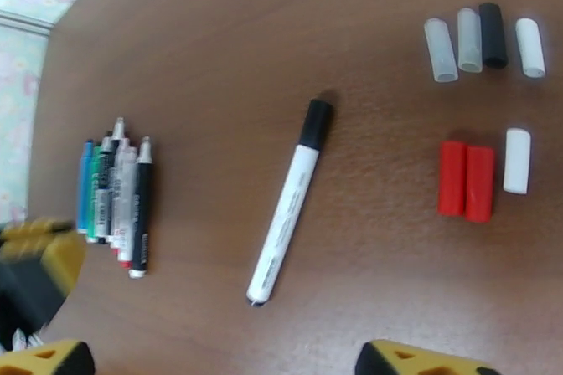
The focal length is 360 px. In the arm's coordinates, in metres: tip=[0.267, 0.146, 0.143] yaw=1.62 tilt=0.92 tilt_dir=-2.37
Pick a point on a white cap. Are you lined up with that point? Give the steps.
White cap: pixel (516, 160)
Spot straight below the gripper: (383, 291)
Gap right in the picture ≈ 0.086 m
Gap up in the picture ≈ 0.065 m
Picture right, in the arm's axes = (cos(yaw), sin(yaw)) = (cos(1.62), sin(1.62)) = (-0.049, 0.999)
Picture up, in the arm's axes = (-sin(yaw), cos(yaw)) = (-0.999, -0.049)
Move = gap right × picture right + gap up × picture up = 0.086 × (-0.049, 0.999) + 0.065 × (-0.999, -0.049) = (-0.069, 0.083) m
Goal = tip + move = (0.267, 0.146) + (-0.069, 0.083) = (0.198, 0.229) m
Length of the move = √((-0.069)² + 0.083²) = 0.108 m
Lined up (within 0.02 m)? 0.108 ≥ 0.02, so no
